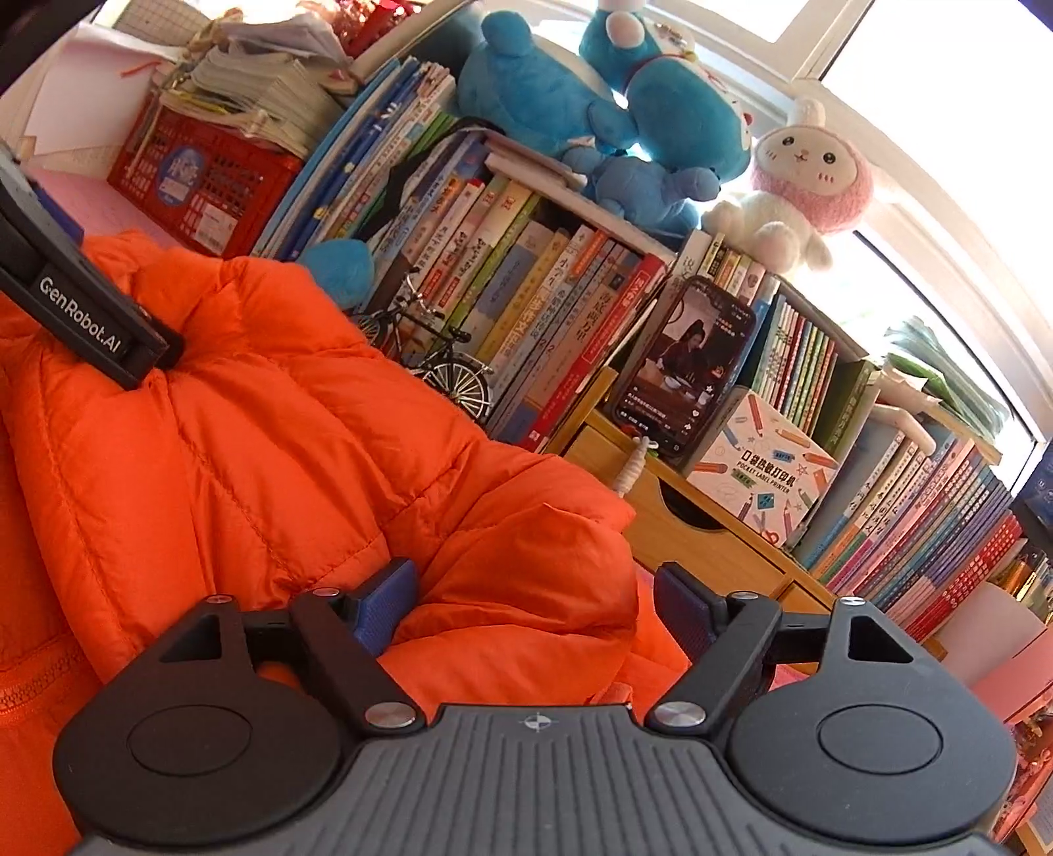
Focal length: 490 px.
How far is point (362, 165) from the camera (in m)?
0.393
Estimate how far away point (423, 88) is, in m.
0.365
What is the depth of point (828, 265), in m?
0.419
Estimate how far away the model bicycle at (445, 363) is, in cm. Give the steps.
Real size ≈ 12.9 cm
Opposite edges: (387, 309), (490, 406)
Size in the image = √((490 - 387)² + (406 - 309)²) = 141 px
Depth = focal length × real size / size in the image = 490 × 12.9 / 141 = 44.8 cm
